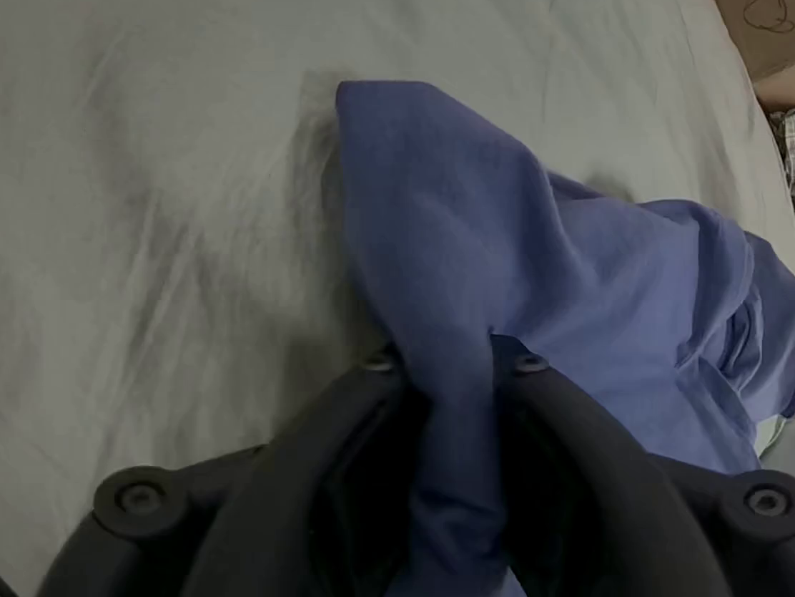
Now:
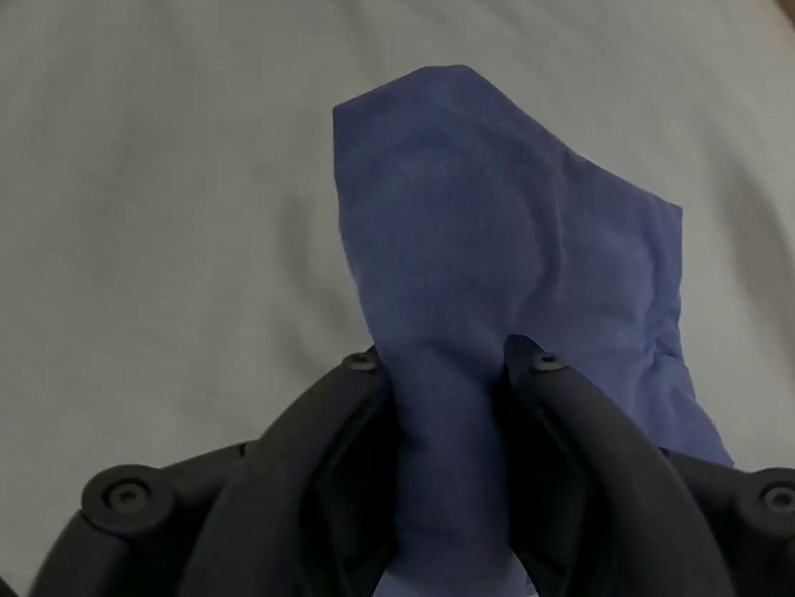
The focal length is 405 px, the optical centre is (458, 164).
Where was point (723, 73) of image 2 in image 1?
[652, 2]
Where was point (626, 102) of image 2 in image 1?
out of view
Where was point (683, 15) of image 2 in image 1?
out of view
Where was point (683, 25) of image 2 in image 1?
out of view
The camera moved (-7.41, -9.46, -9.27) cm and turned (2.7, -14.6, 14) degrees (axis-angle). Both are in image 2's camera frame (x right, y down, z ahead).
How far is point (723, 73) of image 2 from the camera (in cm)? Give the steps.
Same point in image 1: (652, 2)
Lens distortion: too large to triangulate
Depth: about 40.7 cm
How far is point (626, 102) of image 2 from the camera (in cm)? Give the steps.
Same point in image 1: out of view, so can't triangulate
Depth: about 31.8 cm
